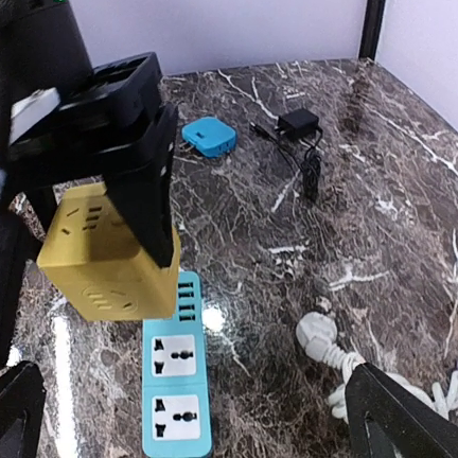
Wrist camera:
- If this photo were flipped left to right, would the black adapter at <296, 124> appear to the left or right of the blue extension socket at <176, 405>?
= left
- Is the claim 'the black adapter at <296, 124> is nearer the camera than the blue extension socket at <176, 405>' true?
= no
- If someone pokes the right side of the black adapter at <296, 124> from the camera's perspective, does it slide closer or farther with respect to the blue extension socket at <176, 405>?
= closer
